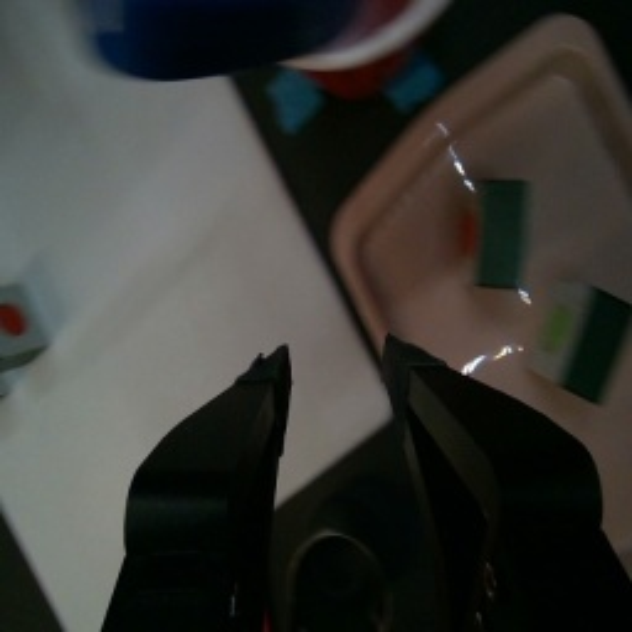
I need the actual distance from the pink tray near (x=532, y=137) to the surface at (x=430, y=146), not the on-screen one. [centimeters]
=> About 5.2 cm
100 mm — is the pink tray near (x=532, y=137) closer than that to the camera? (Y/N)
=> N
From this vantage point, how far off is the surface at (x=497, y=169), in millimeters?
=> About 200 mm
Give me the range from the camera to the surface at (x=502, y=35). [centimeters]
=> About 19.5 cm
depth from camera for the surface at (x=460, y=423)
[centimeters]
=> About 8.5 cm
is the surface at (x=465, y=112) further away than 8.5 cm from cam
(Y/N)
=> Y
